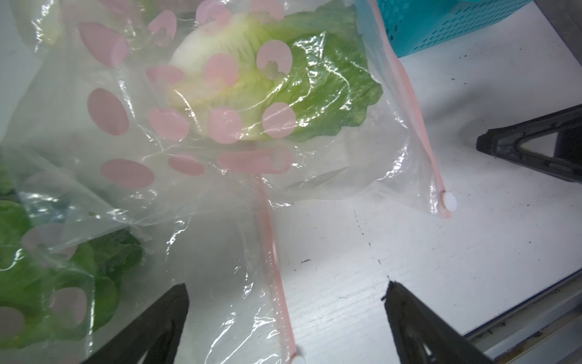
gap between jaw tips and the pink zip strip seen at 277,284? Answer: about 115 millimeters
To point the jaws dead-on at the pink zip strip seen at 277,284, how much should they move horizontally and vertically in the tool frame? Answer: left: 10 millimeters, then down: 88 millimeters
